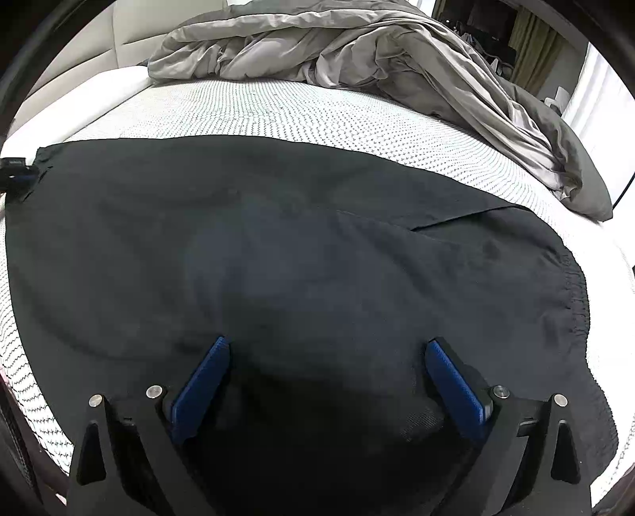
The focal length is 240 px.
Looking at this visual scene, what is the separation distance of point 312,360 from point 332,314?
0.087 feet

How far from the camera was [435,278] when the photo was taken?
148 millimetres

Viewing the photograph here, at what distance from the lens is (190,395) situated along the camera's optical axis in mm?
64

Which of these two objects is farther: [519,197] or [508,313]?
[519,197]

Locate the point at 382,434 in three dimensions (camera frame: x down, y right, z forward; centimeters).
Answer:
(7.6, 2.7, 9.2)

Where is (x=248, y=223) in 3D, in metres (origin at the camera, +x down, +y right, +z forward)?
(-0.029, -0.049, 0.151)

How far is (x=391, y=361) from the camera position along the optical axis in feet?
0.37

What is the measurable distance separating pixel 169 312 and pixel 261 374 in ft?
0.20

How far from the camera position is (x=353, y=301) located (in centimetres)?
13.1

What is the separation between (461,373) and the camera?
3.10 inches

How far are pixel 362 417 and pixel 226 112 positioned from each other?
439 mm

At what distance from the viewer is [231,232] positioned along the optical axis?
14.5cm

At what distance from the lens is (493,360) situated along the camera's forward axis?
118 millimetres

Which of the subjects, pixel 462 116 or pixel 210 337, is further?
pixel 462 116

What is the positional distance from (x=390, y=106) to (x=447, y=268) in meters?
0.47

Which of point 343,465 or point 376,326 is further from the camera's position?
point 376,326

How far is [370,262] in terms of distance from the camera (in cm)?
14.7
